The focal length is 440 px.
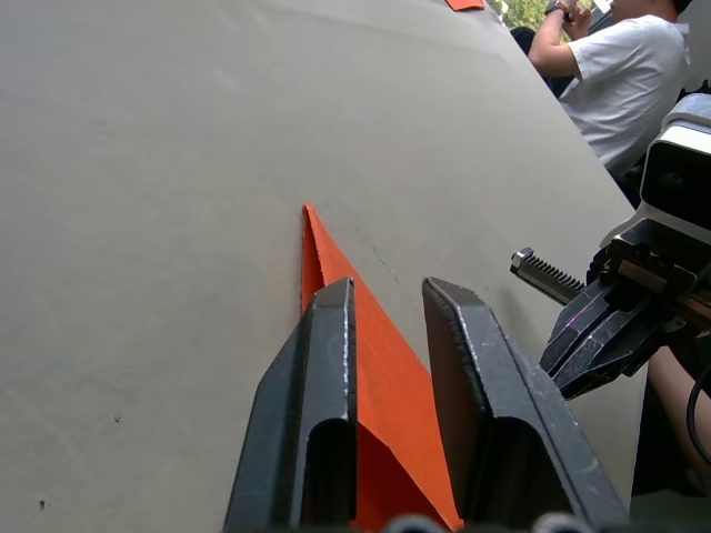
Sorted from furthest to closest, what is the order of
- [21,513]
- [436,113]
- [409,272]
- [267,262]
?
1. [436,113]
2. [409,272]
3. [267,262]
4. [21,513]

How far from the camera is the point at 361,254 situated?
7.64 inches

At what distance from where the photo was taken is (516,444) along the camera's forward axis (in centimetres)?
6.2

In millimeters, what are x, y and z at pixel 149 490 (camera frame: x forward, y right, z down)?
(103, -49, 53)

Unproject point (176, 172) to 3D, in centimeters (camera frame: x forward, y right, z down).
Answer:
(15.3, -6.3, -3.2)

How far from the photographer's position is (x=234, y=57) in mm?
207

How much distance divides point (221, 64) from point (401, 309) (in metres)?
0.136

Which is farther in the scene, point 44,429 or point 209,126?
point 209,126

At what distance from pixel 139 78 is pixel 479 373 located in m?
0.164

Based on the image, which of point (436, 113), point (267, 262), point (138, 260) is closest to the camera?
point (138, 260)

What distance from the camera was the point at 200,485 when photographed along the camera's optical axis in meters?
0.108

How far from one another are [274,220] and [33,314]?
0.087m

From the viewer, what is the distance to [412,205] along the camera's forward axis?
0.242m

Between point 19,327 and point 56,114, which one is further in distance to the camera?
point 56,114

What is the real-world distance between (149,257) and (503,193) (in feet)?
0.852

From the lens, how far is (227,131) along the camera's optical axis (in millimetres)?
179

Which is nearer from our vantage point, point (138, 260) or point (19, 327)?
point (19, 327)

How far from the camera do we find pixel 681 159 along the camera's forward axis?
17.2 cm

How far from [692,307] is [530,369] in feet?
0.551

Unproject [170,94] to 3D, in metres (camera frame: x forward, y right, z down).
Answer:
(0.169, -0.072, -0.066)

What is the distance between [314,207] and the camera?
0.625 feet

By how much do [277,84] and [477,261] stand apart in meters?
0.144

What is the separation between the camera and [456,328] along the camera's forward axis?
0.241 ft
